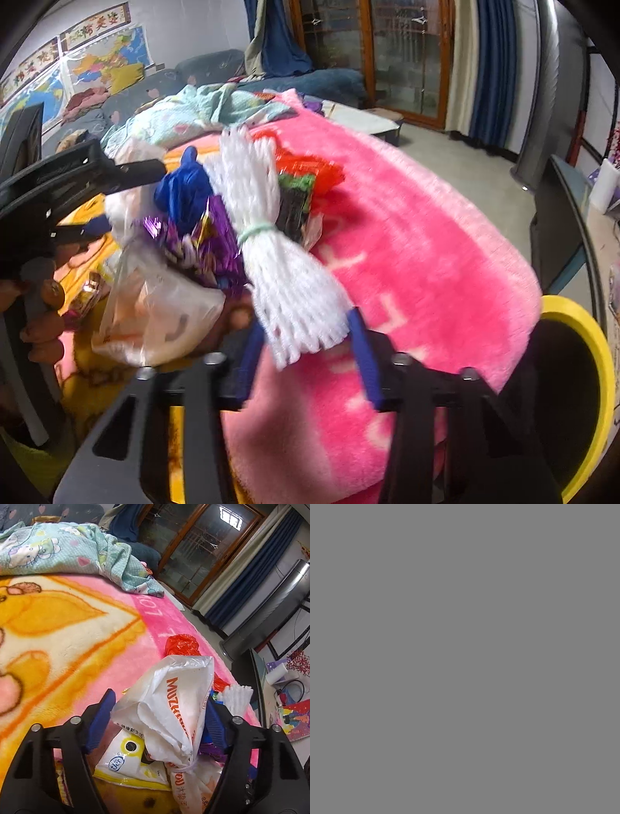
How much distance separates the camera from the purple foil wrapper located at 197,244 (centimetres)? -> 12.3 cm
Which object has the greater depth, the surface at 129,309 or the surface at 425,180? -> the surface at 425,180
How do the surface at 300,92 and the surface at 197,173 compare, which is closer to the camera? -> the surface at 197,173
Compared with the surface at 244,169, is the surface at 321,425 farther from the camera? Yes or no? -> no
